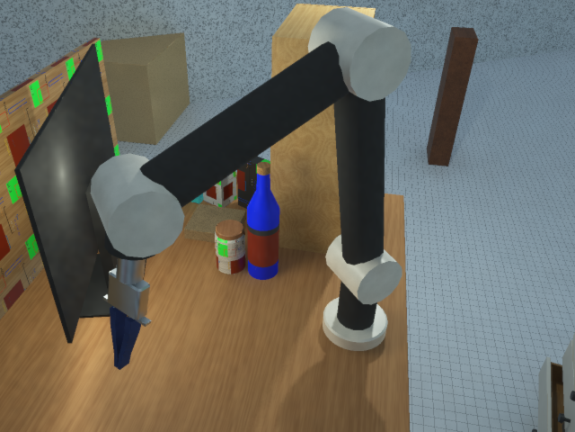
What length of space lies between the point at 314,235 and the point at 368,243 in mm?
386

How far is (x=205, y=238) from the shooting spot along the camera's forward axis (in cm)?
139.9

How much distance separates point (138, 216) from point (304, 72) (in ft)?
1.00

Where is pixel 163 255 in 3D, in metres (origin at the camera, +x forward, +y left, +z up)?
(1.352, 0.324, -0.102)

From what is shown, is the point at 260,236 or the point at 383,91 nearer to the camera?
the point at 383,91

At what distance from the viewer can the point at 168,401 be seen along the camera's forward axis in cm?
99.6

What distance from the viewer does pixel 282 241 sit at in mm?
1384

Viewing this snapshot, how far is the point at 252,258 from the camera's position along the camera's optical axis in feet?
4.14

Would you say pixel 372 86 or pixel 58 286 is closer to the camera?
pixel 372 86

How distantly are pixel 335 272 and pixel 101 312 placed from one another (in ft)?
1.76

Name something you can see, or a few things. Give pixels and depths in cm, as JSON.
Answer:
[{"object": "jar", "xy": [230, 247], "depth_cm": 124.4}, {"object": "monitor", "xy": [68, 198], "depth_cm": 95.9}, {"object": "bottle", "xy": [263, 228], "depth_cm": 119.7}, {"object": "box", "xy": [208, 220], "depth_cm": 143.2}]

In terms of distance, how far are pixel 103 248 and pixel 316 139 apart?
1.771ft

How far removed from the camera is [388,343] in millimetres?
1136

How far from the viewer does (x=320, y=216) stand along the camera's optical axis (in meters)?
1.31

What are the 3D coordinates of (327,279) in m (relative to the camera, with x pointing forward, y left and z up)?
(1.297, -0.098, -0.156)

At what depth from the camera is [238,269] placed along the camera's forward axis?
129.3 cm

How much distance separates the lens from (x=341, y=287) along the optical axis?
3.569 feet

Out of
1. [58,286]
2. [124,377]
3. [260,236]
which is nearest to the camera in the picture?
[58,286]
